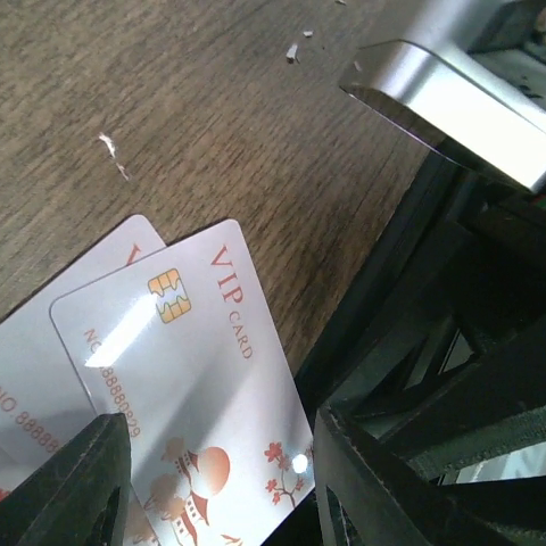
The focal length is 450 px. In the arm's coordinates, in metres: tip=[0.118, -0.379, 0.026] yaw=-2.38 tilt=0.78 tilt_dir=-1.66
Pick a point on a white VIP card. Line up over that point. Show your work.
White VIP card: at (171, 338)
Where the gripper would land: (178, 420)
Error right in the picture ≈ -0.002 m
Error up in the picture ≈ 0.021 m
Picture right, in the arm's axes = (cos(yaw), sin(yaw)) = (cos(-2.38), sin(-2.38)) = (-0.724, -0.690)
Picture up, in the arm's axes = (-sin(yaw), cos(yaw)) = (0.690, -0.724)
Move = error right × picture right + error up × picture up = -0.002 × (-0.724, -0.690) + 0.021 × (0.690, -0.724) = (0.016, -0.014) m
New position = tip + move = (0.118, -0.379) + (0.016, -0.014) = (0.134, -0.393) m
Length of the move = √(0.016² + (-0.014)²) = 0.021 m
Lined up already (within 0.02 m)? 0.021 ≥ 0.02, so no
